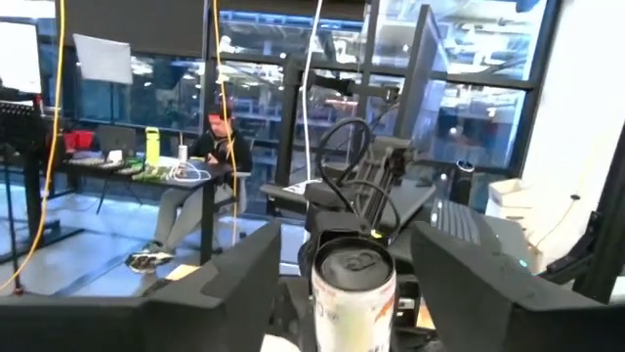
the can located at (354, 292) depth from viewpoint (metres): 0.2
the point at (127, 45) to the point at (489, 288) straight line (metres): 3.4
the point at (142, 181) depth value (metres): 1.8
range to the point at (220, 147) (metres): 2.7
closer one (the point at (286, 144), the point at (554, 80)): point at (286, 144)
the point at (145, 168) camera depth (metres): 1.9
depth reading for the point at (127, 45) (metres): 2.7
